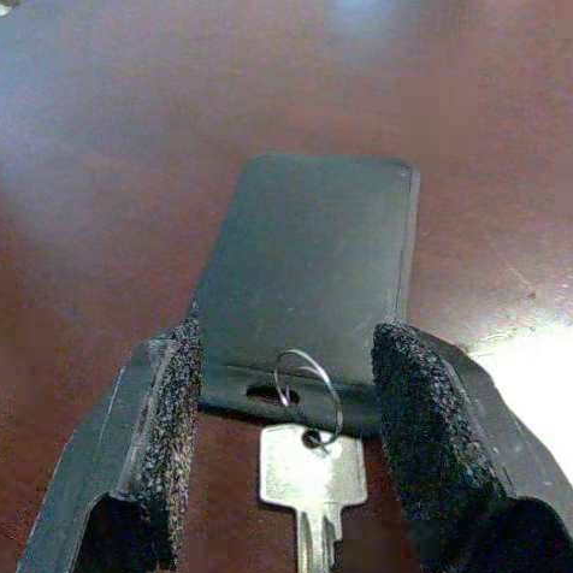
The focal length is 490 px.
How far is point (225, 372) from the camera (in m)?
0.130
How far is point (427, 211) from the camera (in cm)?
16.2
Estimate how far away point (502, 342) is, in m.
0.131
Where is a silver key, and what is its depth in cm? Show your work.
Pixel: (311, 483)
Opposite edges: (261, 501), (366, 501)
Size in the image = 366 - 261 = 105 px
Physical size ≈ 2.3 cm
Distance from the camera = focal length * physical size / size in the image = 490 * 2.3 / 105 = 10.7 cm
